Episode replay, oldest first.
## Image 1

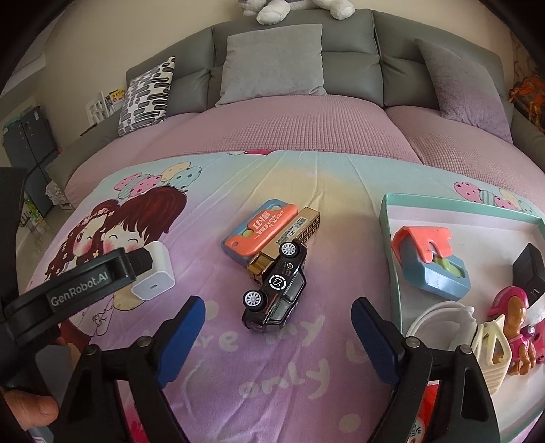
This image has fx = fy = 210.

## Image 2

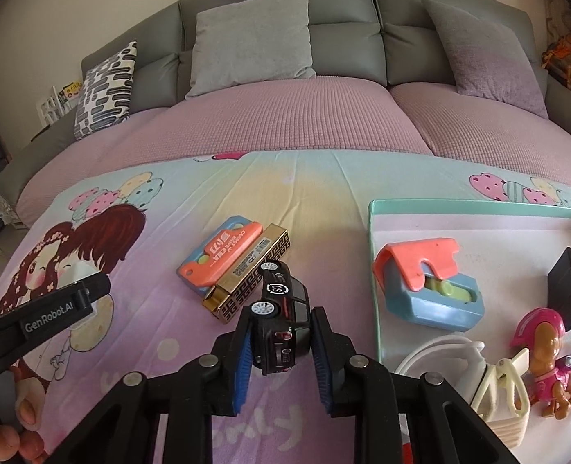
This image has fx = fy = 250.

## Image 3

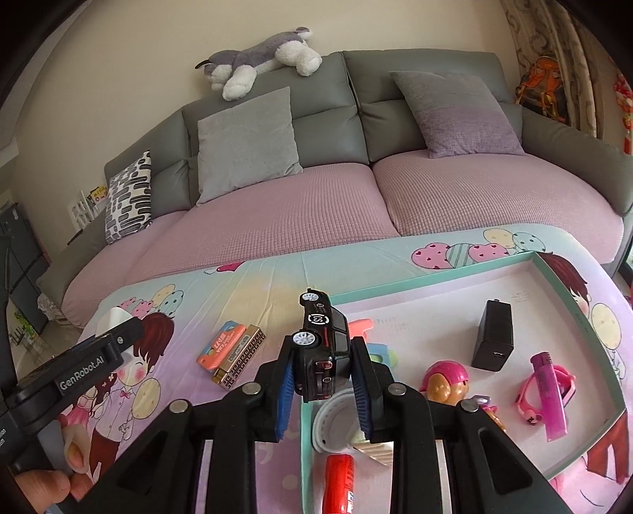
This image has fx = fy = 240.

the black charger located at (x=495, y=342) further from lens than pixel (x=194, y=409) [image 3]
Yes.

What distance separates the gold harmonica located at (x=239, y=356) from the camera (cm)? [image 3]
24.4

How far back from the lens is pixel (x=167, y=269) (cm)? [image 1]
16.9

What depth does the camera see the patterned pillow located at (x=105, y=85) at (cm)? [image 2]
71.0

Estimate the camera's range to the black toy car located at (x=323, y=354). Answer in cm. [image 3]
10.3

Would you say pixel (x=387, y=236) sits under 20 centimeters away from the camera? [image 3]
No.

